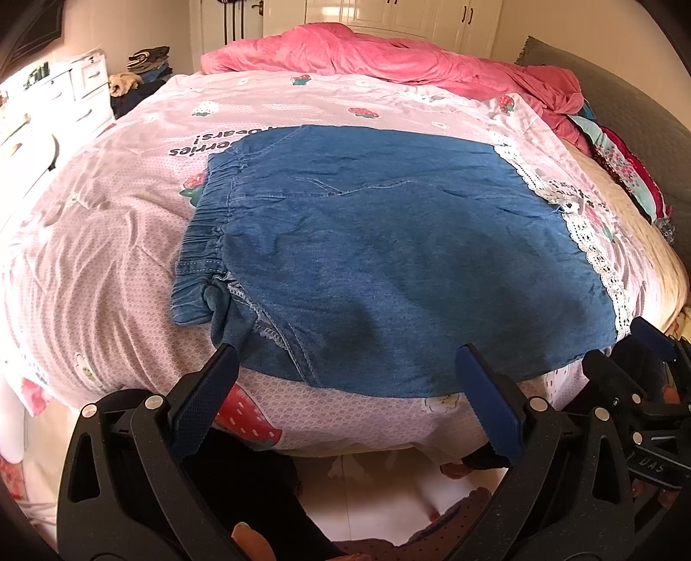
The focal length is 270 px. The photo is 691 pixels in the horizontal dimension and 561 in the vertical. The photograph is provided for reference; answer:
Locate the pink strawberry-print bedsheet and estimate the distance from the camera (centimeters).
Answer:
(129, 241), 18.4 centimeters

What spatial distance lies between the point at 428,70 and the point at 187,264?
3.016 feet

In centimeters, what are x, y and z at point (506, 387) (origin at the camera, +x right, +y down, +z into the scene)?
(5.5, 3.8, 7.2)

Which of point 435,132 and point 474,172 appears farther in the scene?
point 435,132

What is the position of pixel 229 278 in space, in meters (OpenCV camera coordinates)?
(-0.073, 0.002, 0.157)

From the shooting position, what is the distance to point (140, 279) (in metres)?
0.166

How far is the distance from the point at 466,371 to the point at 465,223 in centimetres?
16.1

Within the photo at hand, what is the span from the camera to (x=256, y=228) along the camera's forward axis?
187 millimetres

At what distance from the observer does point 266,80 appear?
501mm

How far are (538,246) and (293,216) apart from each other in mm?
247

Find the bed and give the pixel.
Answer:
[107,259]

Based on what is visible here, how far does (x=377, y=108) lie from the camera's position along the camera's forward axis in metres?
0.441

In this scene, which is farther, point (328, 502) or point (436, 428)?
point (328, 502)

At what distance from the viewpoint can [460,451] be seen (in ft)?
0.601

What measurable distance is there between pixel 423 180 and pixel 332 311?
17.5 cm

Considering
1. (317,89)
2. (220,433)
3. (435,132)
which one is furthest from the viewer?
(317,89)

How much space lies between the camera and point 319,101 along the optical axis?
0.430m

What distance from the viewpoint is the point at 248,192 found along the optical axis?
210mm

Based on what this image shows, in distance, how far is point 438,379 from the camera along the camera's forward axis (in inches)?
6.04
